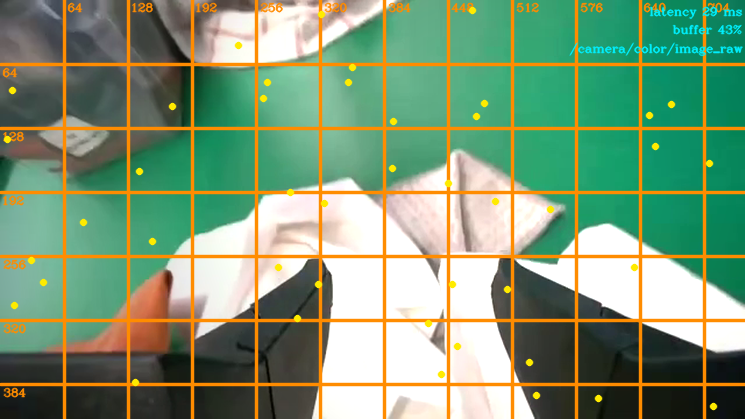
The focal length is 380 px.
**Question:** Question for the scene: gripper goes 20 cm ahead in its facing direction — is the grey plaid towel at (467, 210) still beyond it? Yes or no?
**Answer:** No.

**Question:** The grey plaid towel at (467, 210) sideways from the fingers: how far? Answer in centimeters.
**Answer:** 5 cm to the right.

